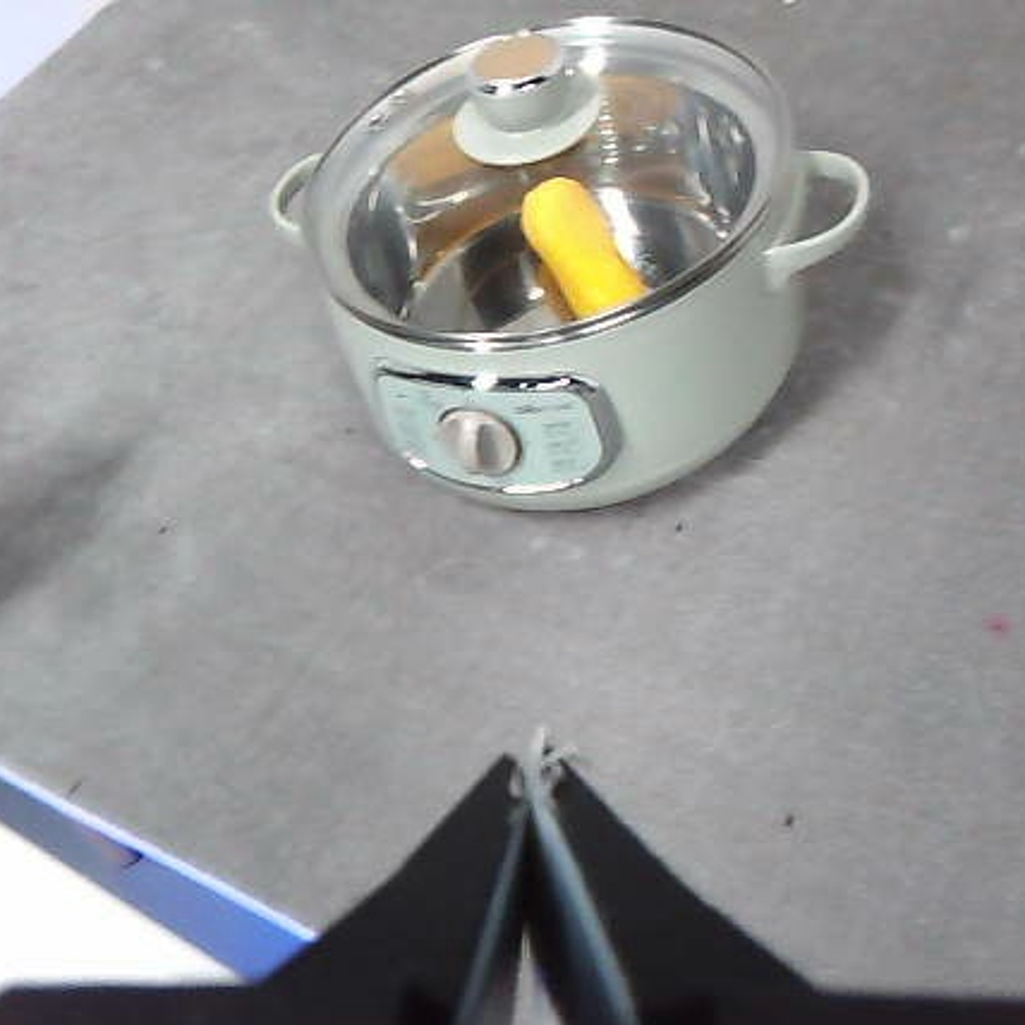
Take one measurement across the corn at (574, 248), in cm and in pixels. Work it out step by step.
Actual span ≈ 4.2 cm
Edges: (541, 267), (612, 228)
Apparent span = √((612 − 541)² + (267 − 228)²) = 81 px
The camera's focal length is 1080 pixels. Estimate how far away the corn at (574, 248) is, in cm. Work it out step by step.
Depth = focal length × actual span ÷ apparent span = 1080 × 4.2 ÷ 81 = 56.0 cm
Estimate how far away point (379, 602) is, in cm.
55.9
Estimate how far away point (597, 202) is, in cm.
58.9
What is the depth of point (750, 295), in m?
0.48
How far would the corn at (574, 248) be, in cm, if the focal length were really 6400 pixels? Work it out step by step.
Depth = focal length × actual span ÷ apparent span = 6400 × 4.2 ÷ 81 = 331.9 cm
